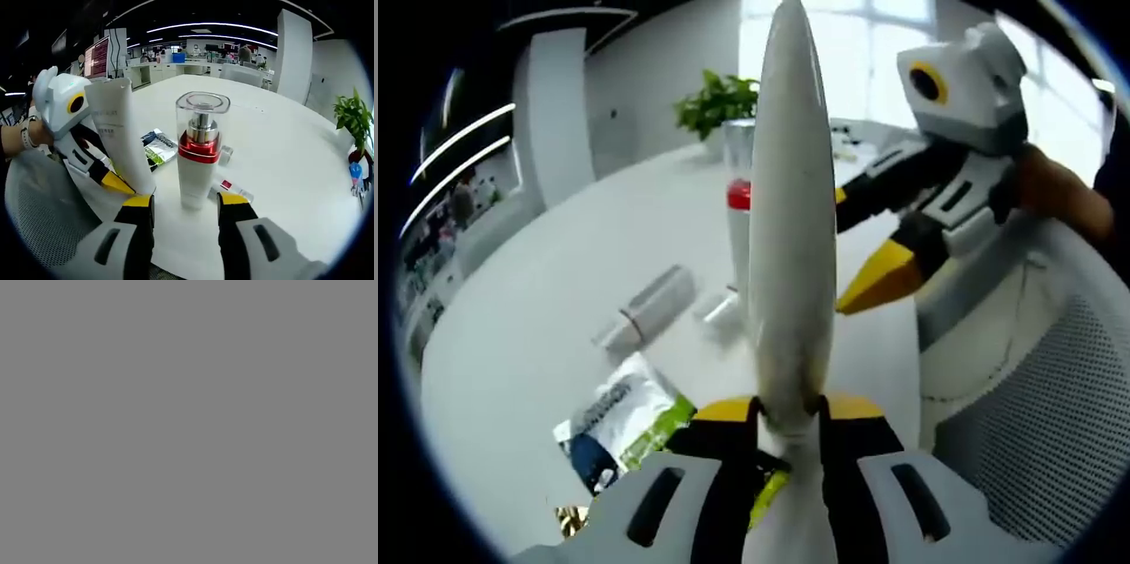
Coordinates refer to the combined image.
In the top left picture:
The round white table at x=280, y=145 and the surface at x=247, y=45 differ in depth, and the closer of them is the round white table at x=280, y=145.
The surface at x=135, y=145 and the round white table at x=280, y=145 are 37.1 cm apart.
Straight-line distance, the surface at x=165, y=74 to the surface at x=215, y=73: 116.1 cm.
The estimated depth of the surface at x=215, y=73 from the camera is 197.8 cm.
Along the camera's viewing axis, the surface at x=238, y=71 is 96.1 cm out.
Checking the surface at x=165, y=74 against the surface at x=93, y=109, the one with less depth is the surface at x=93, y=109.
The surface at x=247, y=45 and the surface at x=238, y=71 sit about 436.9 cm from each other.
